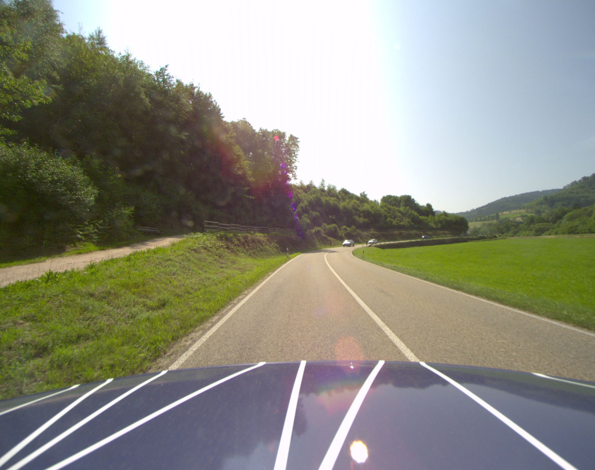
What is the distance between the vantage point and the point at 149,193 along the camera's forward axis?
70.3 feet

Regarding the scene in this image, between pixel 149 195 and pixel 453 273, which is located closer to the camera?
pixel 453 273

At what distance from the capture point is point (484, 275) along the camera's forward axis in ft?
46.2

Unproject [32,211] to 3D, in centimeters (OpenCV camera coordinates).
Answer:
(-935, -82, 849)

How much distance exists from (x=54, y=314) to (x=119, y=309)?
874mm

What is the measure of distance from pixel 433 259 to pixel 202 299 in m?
31.2

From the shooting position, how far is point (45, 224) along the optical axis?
9.52 metres

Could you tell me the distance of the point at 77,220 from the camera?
1127 cm

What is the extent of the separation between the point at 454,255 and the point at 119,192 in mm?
40146

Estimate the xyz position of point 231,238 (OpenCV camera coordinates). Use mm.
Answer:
(-5834, 378, 20672)

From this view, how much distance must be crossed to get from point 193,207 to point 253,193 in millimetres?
29377

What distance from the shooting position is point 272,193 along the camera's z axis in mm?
58239

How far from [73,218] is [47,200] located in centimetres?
184

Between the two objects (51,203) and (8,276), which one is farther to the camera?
(51,203)

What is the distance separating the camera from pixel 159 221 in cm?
1920

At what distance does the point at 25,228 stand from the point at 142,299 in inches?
305

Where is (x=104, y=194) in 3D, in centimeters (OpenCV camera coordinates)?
(-1027, -211, 1277)

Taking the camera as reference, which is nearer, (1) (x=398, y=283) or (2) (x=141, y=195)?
(1) (x=398, y=283)

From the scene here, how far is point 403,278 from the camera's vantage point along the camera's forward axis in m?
9.89

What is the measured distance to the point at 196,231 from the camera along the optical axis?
22.4 m

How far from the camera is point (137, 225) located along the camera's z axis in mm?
17224

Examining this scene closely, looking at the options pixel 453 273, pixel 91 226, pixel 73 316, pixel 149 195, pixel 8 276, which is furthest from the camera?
pixel 149 195

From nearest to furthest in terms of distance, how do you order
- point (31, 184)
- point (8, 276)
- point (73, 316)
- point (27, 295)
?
point (73, 316), point (27, 295), point (8, 276), point (31, 184)
